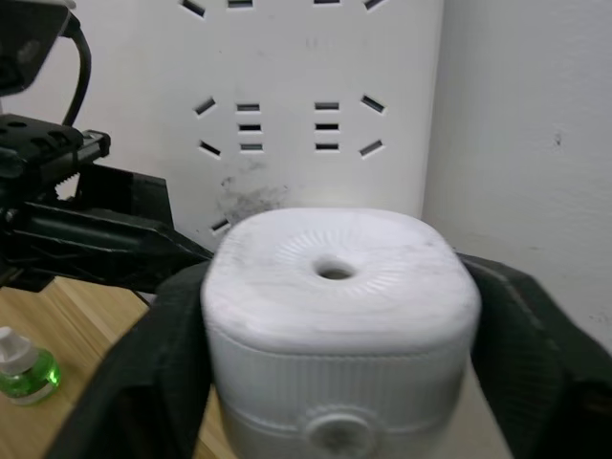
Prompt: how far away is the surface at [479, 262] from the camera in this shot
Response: 3 inches

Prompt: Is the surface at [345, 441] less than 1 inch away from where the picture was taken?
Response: No

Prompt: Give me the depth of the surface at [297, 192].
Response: 4 inches

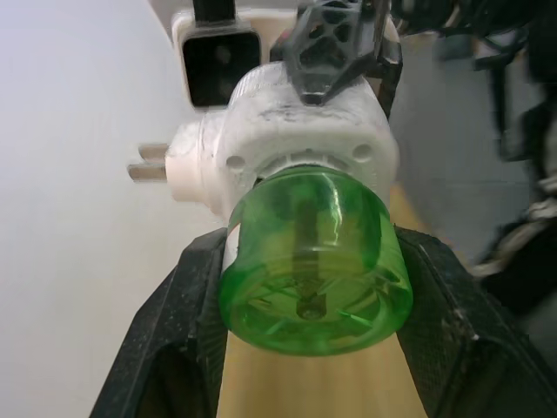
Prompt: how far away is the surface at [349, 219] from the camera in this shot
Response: 3 inches

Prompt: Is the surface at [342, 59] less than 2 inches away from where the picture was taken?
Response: No

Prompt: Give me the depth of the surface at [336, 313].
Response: 3 inches

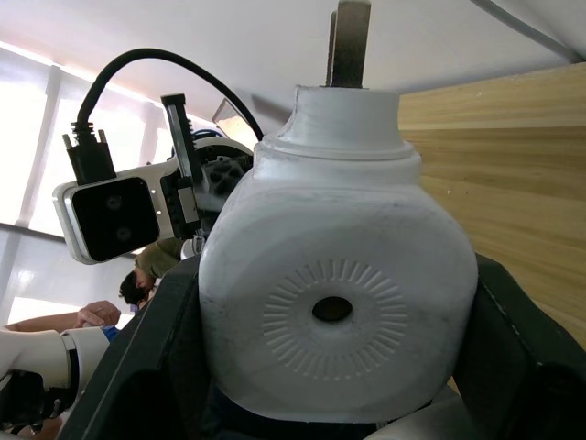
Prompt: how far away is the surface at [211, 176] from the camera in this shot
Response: 8 inches

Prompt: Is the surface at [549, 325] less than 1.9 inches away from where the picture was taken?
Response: No

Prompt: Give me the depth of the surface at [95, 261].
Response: 7 inches

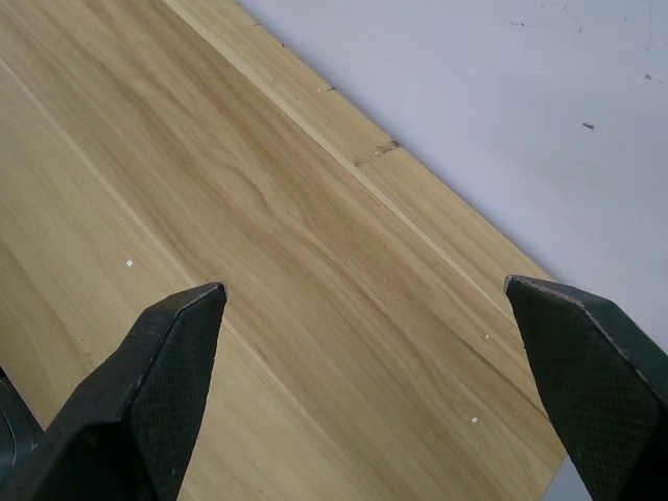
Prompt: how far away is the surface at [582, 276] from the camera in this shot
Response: 11 inches

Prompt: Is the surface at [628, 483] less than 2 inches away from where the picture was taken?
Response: No

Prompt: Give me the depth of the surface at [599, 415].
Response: 3 inches

